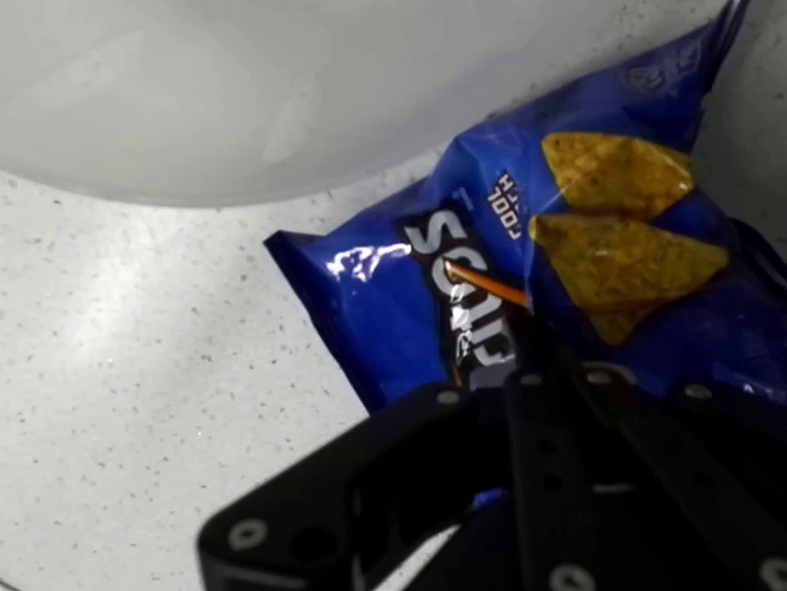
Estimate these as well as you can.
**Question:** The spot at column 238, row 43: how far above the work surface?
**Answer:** It's 0.7 in up.

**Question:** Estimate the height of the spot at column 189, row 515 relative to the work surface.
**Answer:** It's 0.0 in up.

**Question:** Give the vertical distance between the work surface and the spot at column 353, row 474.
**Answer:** It's 4.7 in up.

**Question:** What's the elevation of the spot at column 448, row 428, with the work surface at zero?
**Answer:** It's 3.9 in up.

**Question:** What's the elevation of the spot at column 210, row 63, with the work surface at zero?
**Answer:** It's 1.2 in up.

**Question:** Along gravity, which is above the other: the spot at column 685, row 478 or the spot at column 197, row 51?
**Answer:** The spot at column 685, row 478 is higher.

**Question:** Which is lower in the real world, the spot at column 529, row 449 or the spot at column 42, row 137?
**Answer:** It's the spot at column 42, row 137.

